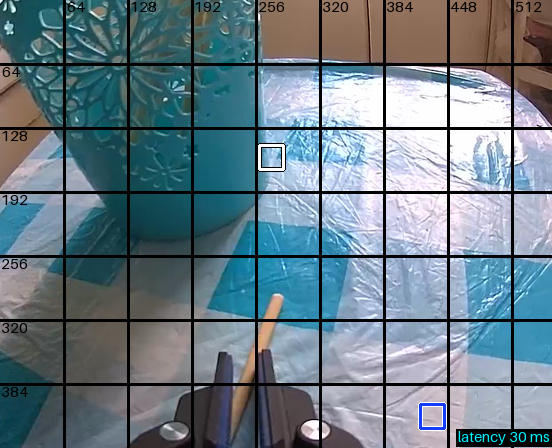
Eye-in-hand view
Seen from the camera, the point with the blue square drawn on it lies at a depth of 10.0 cm.
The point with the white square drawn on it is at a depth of 22.3 cm.
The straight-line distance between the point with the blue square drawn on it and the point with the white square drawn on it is 17.5 cm.
